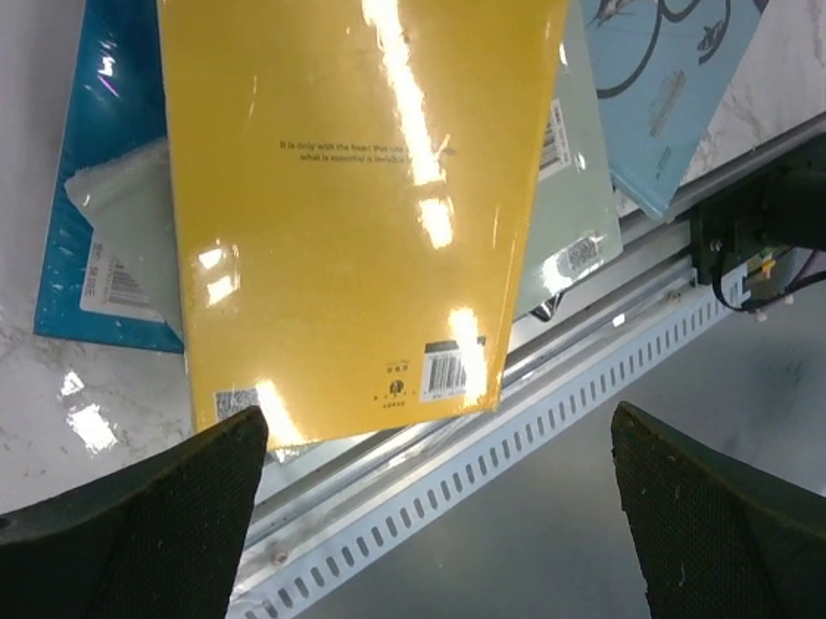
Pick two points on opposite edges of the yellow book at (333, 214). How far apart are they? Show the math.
Real span ≈ 14.4 cm
Opposite edges: (175, 214), (529, 214)
Span in the image = 529 - 175 = 354 px
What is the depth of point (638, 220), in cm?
42.6
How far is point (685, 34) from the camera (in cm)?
34.8
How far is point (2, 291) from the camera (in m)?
0.23
